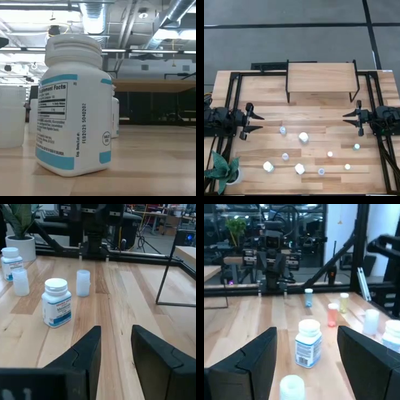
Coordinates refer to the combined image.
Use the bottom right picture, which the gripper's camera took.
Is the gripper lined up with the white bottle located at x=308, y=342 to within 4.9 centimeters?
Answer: No
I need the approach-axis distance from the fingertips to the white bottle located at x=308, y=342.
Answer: 179 millimeters
